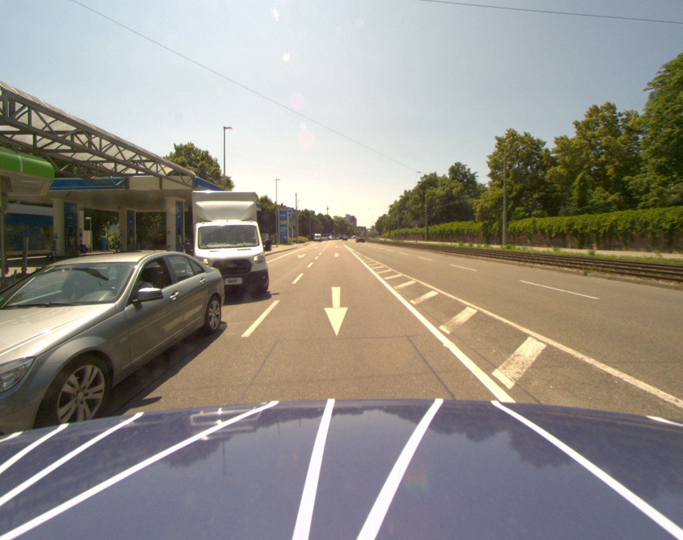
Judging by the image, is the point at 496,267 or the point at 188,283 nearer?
the point at 188,283

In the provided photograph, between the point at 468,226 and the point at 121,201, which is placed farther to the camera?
the point at 468,226

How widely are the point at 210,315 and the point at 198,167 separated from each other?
48580 mm

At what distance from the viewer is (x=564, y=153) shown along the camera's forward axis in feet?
118

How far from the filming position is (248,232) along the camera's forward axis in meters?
11.0

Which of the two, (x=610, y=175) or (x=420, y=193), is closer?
(x=610, y=175)

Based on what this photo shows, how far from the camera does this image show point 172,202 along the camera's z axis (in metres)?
24.1

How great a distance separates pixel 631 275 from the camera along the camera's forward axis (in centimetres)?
1339

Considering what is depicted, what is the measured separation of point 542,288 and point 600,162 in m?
33.9

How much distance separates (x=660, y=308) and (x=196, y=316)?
9.38 m

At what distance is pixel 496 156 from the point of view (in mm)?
43714

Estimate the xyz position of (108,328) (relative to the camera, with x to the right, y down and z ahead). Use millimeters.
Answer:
(-2257, 560, 3074)

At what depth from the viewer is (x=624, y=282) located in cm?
1084

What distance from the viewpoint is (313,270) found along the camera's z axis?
1626 cm

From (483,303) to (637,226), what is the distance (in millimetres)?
23213

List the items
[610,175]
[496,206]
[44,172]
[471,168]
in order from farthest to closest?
[471,168], [496,206], [610,175], [44,172]

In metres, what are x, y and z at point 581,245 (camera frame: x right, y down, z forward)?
(20.47, -2.21, 28.04)

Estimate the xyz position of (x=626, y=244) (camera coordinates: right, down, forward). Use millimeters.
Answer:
(20735, -1974, 23944)

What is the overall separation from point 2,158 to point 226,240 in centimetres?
603

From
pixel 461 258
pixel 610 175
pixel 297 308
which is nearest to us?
pixel 297 308

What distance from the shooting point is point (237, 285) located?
26.5 feet

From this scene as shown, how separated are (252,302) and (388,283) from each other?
4692 millimetres

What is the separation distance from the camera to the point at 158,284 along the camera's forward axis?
440 centimetres
